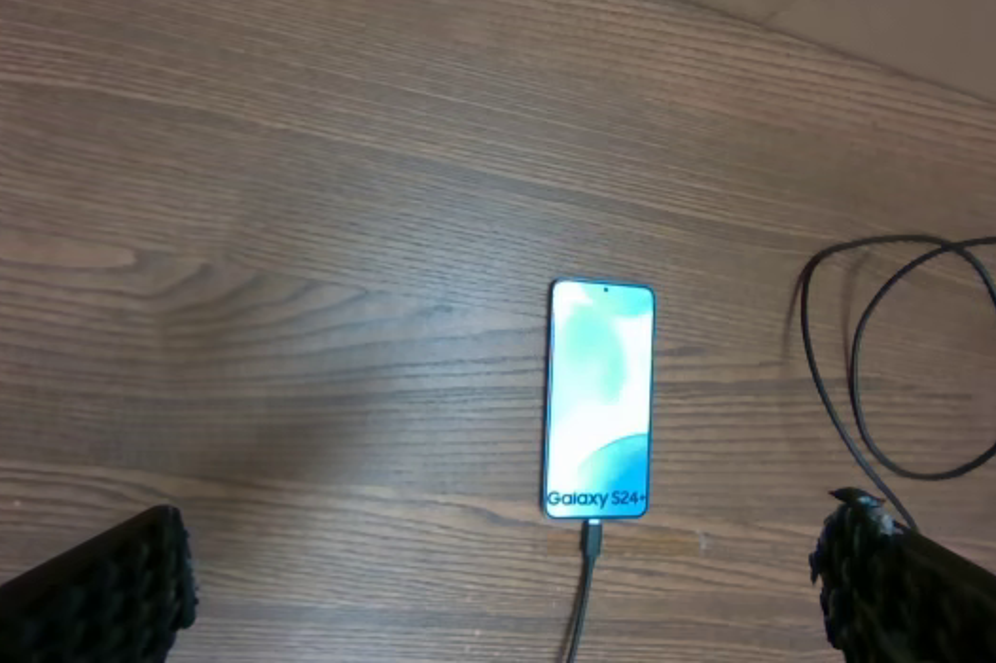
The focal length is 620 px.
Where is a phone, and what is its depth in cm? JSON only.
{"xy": [603, 311], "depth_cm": 41.5}
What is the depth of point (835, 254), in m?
0.48
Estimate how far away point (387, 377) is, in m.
0.38
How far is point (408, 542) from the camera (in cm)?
38.2
